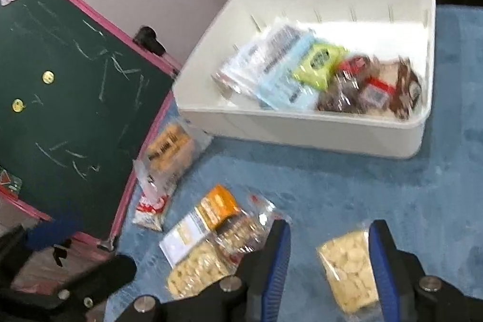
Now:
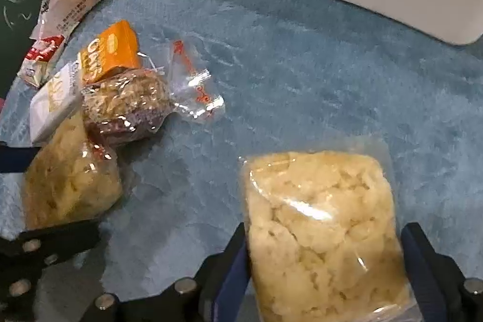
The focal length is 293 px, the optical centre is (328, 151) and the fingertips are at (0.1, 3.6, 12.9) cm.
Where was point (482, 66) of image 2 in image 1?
[425, 162]
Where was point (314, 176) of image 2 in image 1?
[345, 245]
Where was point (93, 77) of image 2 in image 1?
[215, 222]
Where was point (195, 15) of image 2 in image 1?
[264, 176]
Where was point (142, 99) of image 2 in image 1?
[254, 231]
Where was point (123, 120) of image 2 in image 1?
[245, 247]
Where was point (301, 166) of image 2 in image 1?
[339, 243]
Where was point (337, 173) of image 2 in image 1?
[353, 241]
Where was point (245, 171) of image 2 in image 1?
[318, 252]
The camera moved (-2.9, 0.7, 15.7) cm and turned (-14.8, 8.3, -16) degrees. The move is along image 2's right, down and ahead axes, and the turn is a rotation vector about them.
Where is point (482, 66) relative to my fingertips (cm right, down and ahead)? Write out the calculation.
In image 1: (425, 162)
Lens distortion: too large to triangulate
Estimated depth ≈ 15.1 cm
Right of the camera ≈ 9.2 cm
Down from the camera ≈ -5.0 cm
Offset = (right, down, depth) − fingertips = (9.2, -5.0, 15.1) − (0.1, 3.6, 12.9) = (9.1, -8.6, 2.2) cm
Between the fingers? no
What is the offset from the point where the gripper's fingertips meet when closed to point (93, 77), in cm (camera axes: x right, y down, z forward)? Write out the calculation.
In image 1: (215, 222)
Lens distortion: too large to triangulate
Estimated depth ≈ 14.0 cm
Right of the camera ≈ -15.2 cm
Down from the camera ≈ -4.8 cm
Offset = (right, down, depth) − fingertips = (-15.2, -4.8, 14.0) − (0.1, 3.6, 12.9) = (-15.3, -8.4, 1.1) cm
Between the fingers? no
